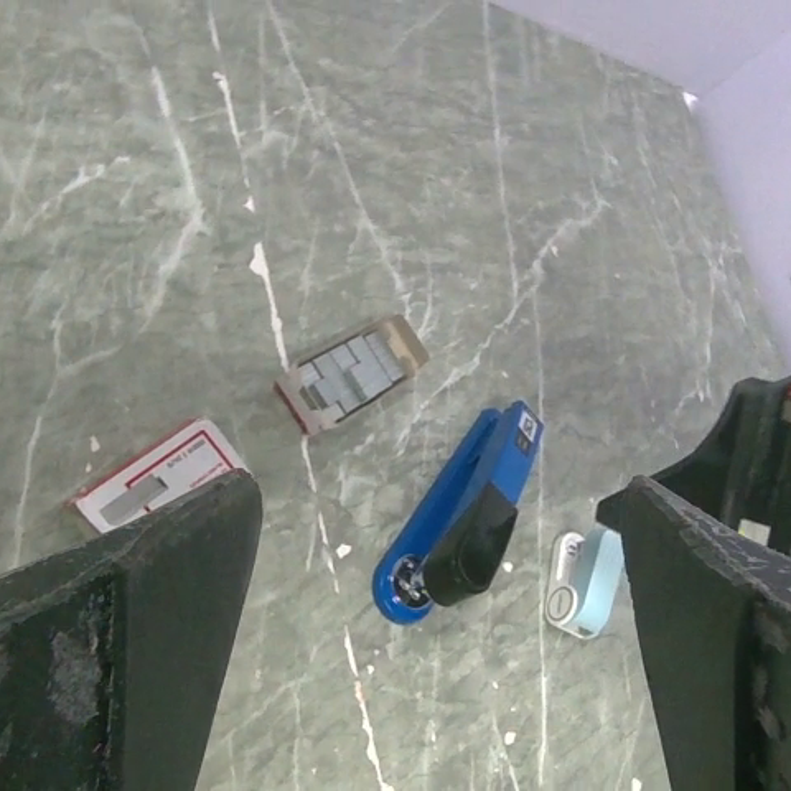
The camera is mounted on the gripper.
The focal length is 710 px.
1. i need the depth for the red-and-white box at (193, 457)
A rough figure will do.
around 32 cm
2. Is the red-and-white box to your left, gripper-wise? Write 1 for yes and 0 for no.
1
